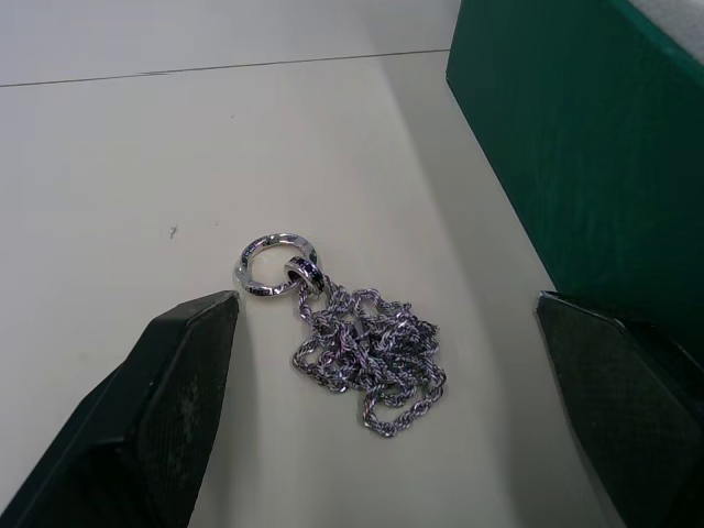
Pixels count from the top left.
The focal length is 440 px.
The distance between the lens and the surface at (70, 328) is 96 millimeters.
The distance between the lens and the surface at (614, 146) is 81 millimeters.
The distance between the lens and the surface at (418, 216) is 121 millimeters.
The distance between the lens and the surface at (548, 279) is 109 millimeters.
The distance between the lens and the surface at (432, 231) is 117 millimeters.
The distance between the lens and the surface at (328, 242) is 114 millimeters.
